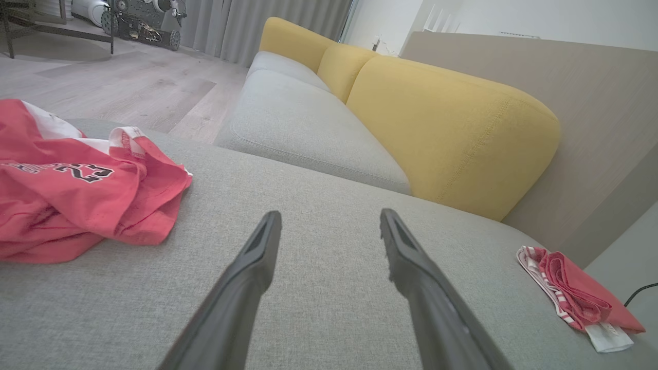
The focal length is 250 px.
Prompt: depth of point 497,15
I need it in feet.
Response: 4.3 ft

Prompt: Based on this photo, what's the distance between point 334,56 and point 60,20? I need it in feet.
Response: 7.7 ft

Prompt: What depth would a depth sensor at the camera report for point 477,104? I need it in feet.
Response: 2.2 ft

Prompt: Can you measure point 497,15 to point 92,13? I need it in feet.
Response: 10.9 ft

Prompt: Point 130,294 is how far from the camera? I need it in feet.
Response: 0.6 ft

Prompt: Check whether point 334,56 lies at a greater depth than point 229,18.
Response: no

